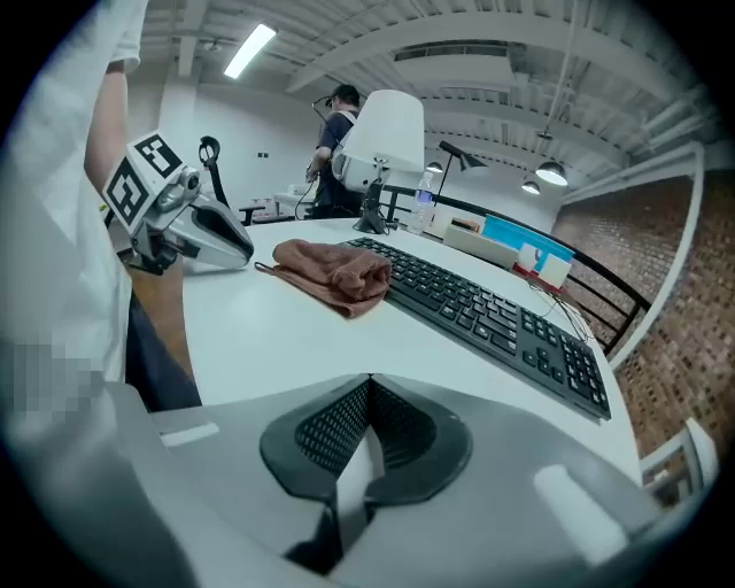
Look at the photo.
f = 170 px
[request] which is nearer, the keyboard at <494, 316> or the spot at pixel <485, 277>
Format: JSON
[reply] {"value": "keyboard at <494, 316>"}
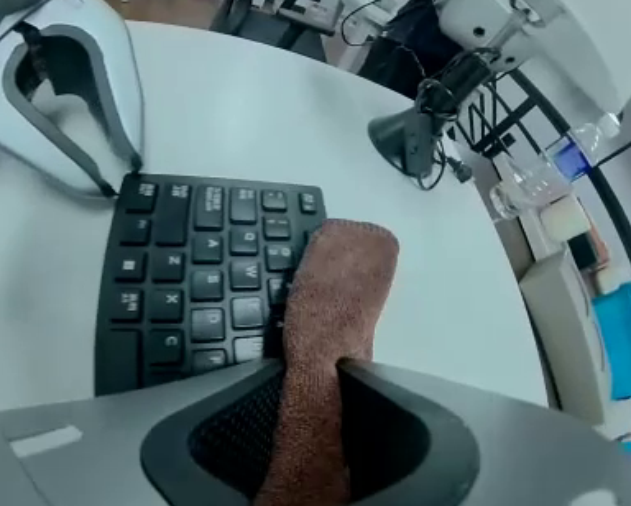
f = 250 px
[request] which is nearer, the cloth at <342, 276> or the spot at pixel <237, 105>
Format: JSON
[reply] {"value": "cloth at <342, 276>"}
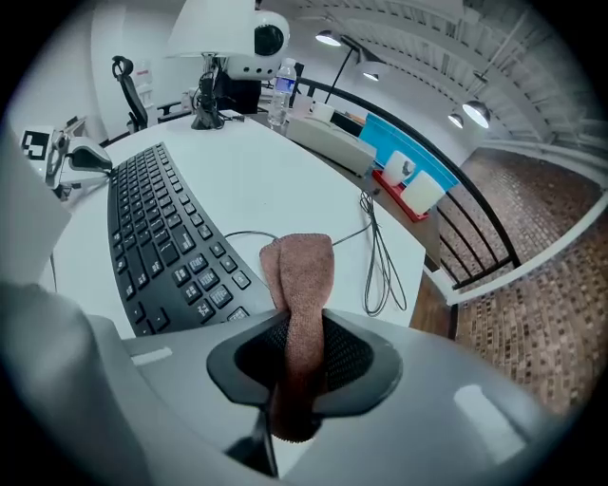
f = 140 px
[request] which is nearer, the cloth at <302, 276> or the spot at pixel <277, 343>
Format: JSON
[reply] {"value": "spot at pixel <277, 343>"}
